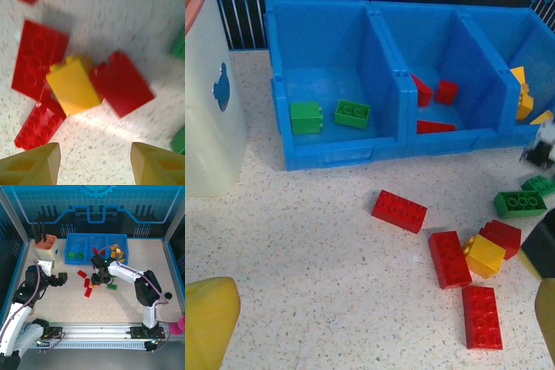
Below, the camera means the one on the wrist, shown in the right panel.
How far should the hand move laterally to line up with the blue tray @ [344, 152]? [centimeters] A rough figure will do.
5 centimeters left
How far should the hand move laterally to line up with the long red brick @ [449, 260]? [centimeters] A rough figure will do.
7 centimeters right
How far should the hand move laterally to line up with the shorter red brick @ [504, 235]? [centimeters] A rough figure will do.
15 centimeters right
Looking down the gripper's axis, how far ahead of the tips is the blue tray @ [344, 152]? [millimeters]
279 millimeters
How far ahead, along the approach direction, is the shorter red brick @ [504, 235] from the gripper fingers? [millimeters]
236 millimeters
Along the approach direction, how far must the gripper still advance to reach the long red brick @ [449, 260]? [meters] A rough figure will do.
0.20 meters
